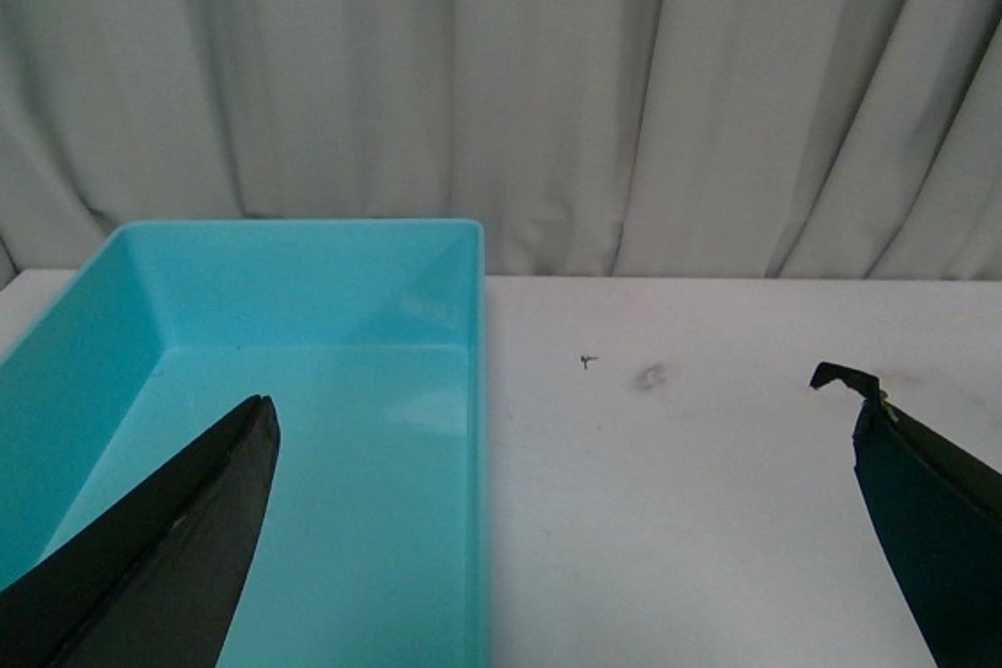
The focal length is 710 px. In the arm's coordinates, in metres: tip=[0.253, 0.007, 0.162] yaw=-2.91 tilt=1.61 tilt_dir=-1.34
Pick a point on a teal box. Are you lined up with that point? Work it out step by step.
Teal box: pixel (366, 331)
Where the gripper would land if lowered straight down: below the image
Gap right in the image ~ -0.092 m
Gap up in the image ~ 0.350 m
Image right, in the arm's axes = (cos(yaw), sin(yaw)) = (cos(-2.91), sin(-2.91)) = (-0.973, -0.230)
Image up, in the arm's axes = (-sin(yaw), cos(yaw)) = (0.230, -0.973)
Move = gap right * image right + gap up * image up = -0.092 * (-0.973, -0.230) + 0.350 * (0.230, -0.973) = (0.170, -0.319) m
New position = tip + move = (0.253, 0.007) + (0.170, -0.319) = (0.423, -0.312) m
Distance to move = sqrt(0.170**2 + (-0.319)**2) = 0.361 m
Lined up (within 0.02 m)? 0.361 >= 0.02, so no
